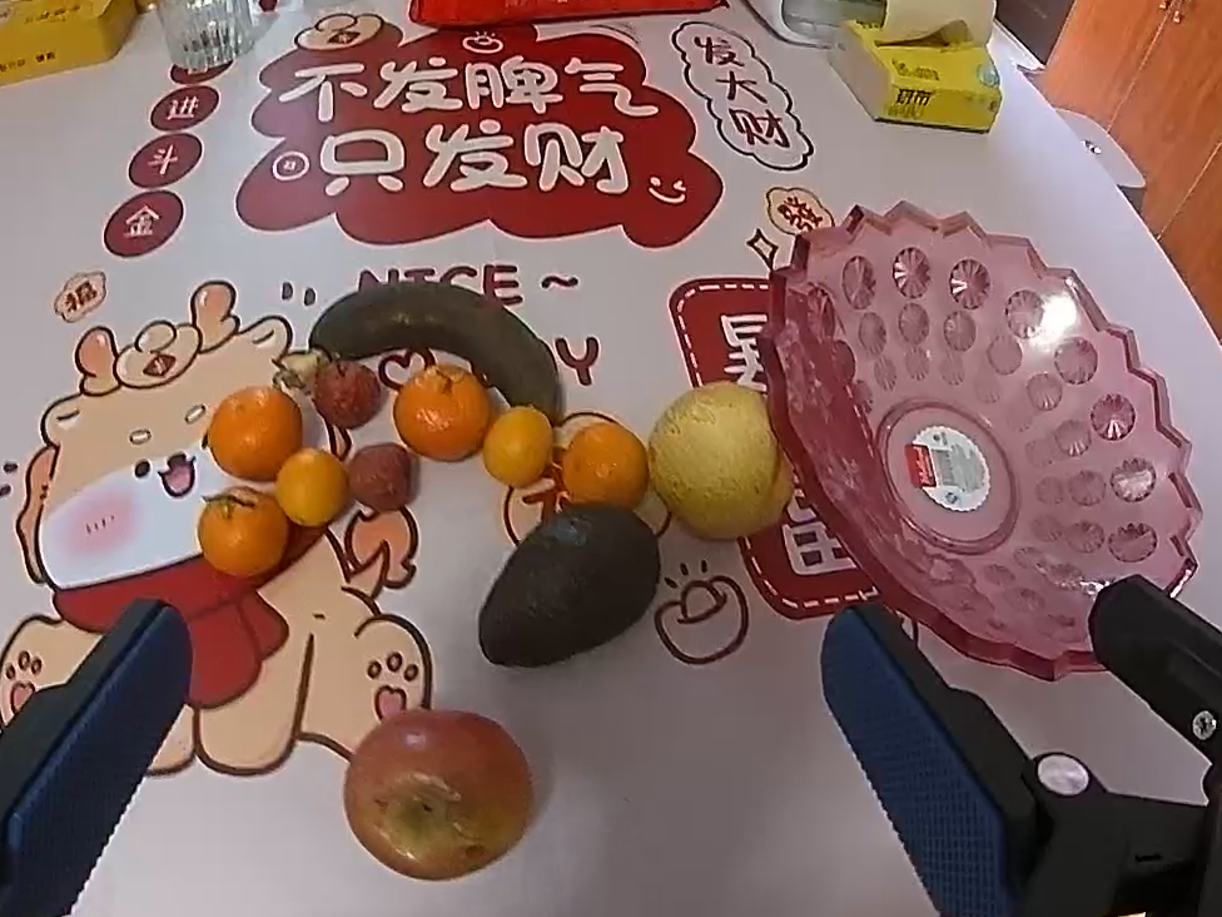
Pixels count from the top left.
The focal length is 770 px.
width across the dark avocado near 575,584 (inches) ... 2.1
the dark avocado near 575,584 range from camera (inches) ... 11.4
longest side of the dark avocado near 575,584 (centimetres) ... 8.0
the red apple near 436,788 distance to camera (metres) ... 0.234
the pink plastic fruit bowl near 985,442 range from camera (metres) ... 0.382
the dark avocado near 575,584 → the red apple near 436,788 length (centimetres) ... 9.6
